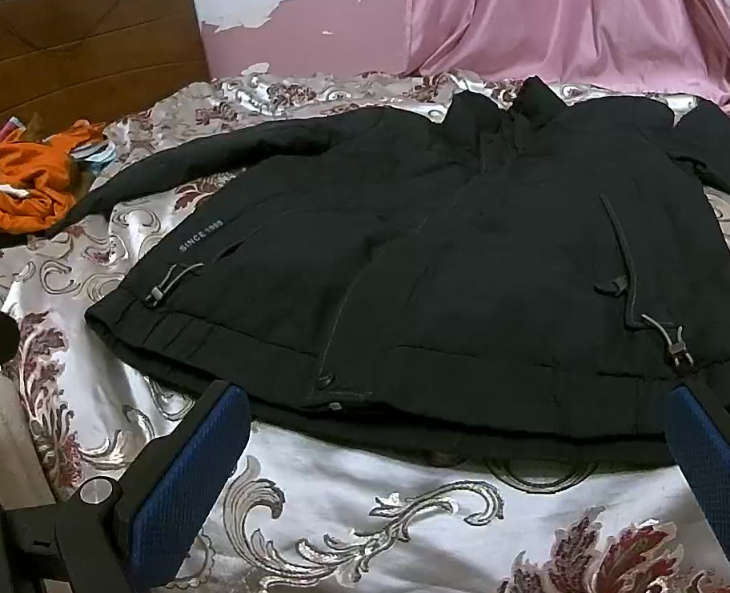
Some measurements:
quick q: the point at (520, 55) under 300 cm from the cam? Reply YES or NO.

YES.

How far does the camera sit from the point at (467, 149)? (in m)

Its depth is about 0.751 m.

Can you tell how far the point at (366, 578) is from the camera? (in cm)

About 26.9 cm from the camera.

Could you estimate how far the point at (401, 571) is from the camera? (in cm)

I'd estimate 26.6 cm.

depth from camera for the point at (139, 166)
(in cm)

Around 62.0 cm.

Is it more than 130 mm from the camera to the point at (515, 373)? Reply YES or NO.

YES.

